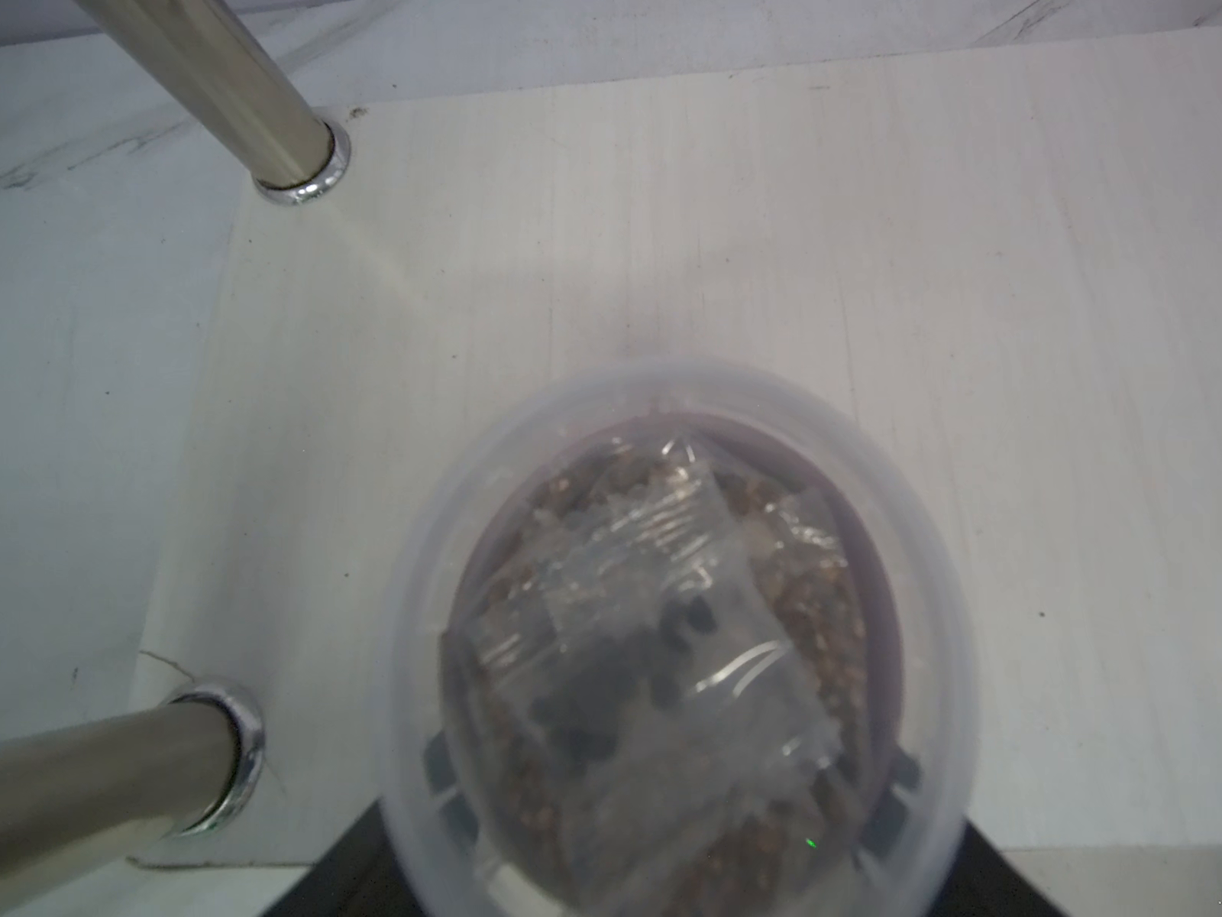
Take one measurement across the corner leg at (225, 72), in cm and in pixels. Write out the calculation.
Physical size ≈ 2.5 cm
Opposite edges: (187, 110), (258, 41)
Size in pixels = √((258 - 187)² + (110 - 41)²) = 99 px
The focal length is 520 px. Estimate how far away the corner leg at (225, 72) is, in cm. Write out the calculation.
Depth = focal length · physical size / size in pixels = 520 · 2.5 / 99 = 13.1 cm
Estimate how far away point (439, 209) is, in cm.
15.4
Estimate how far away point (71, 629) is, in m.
0.195
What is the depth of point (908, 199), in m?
0.145
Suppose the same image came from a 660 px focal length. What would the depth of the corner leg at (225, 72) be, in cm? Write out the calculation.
Depth = focal length · physical size / size in pixels = 660 · 2.5 / 99 = 16.7 cm
